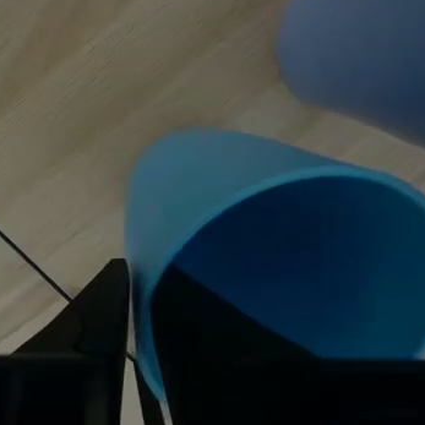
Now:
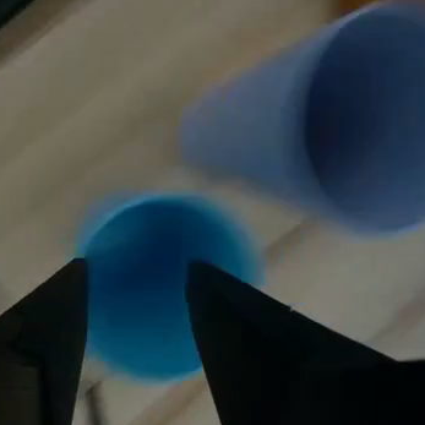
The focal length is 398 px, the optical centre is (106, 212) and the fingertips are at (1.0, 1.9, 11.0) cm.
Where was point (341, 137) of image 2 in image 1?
out of view
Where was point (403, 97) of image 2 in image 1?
out of view
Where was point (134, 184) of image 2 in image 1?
[208, 123]
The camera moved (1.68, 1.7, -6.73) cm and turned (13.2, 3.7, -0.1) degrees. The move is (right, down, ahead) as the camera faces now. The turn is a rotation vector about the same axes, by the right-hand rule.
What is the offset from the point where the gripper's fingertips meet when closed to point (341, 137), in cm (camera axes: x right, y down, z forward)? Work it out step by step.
In image 1: out of view, so can't triangulate
Depth ~ 18.1 cm
Right of the camera = (x - centre x) * depth / focal length = (341 - 106) * 18.1 / 398 = 10.7 cm
Down from the camera = (y - centre y) * depth / focal length = (137 - 212) * 18.1 / 398 = -3.4 cm
From the fingertips = (right, down, depth) - fingertips = (10.7, -3.4, 18.1) - (1.0, 1.9, 11.0) = (9.7, -5.3, 7.1) cm
Between the fingers? no
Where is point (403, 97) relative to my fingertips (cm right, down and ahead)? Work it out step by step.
In image 1: out of view, so can't triangulate
Depth ~ 15.1 cm
Right of the camera ~ 11.4 cm
Down from the camera ~ -4.5 cm
From the fingertips = (right, down, depth) - fingertips = (11.4, -4.5, 15.1) - (1.0, 1.9, 11.0) = (10.4, -6.4, 4.1) cm
Between the fingers? no
